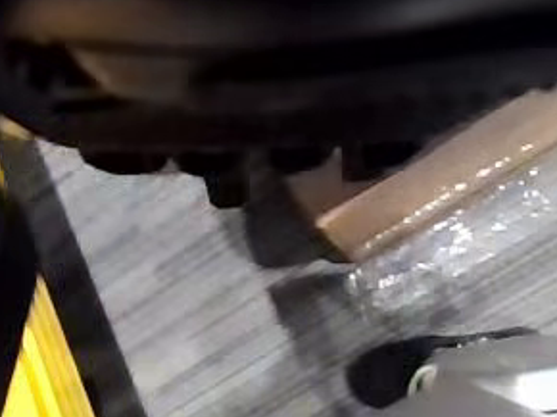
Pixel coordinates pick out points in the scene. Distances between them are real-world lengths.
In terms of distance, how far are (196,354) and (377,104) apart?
2.272ft

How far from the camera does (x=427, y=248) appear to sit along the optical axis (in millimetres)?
679

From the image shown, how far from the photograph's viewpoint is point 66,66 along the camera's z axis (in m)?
0.048

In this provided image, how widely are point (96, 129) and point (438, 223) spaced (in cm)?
65.6

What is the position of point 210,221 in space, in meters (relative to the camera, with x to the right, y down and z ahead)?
(-0.089, 0.018, 0.752)

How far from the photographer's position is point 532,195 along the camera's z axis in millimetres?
666

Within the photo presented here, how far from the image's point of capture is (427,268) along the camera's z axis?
2.212ft

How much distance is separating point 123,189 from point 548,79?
0.770 meters

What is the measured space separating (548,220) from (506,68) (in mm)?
651

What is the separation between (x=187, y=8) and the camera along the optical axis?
0.046 meters

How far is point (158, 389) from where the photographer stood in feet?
2.341

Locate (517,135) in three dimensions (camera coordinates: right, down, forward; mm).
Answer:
(224, -66, 606)

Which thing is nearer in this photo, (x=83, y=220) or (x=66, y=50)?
(x=66, y=50)

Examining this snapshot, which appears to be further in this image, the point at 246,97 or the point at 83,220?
the point at 83,220

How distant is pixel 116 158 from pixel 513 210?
637mm

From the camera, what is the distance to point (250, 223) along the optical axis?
0.739 meters

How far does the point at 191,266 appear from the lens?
0.744 m

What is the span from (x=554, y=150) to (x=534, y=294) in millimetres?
153

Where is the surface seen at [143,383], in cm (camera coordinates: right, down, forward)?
(-17.5, 22.6, 72.1)

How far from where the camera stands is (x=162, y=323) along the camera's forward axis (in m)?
0.733
